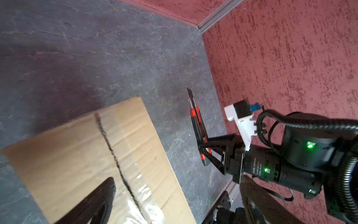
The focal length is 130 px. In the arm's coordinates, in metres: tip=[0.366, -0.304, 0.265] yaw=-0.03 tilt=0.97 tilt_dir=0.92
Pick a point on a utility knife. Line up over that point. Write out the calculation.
Utility knife: pixel (198, 124)
Going straight down, the gripper lands at: (131, 170)
Gap right in the picture ~ 0.168 m
Gap up in the picture ~ 0.077 m
Picture right, in the arm's axes = (cos(yaw), sin(yaw)) = (cos(-0.03), sin(-0.03)) = (1.000, -0.030)
Picture up, in the arm's axes = (-sin(yaw), cos(yaw)) = (0.030, 1.000)
Move = gap right * picture right + gap up * picture up = 0.168 * (1.000, -0.030) + 0.077 * (0.030, 1.000) = (0.170, 0.072) m
Goal = tip + move = (0.366, -0.304) + (0.170, 0.072) = (0.536, -0.232) m
Distance to move = sqrt(0.170**2 + 0.072**2) = 0.185 m
Lined up to begin with (within 0.02 m)? 0.185 >= 0.02, so no
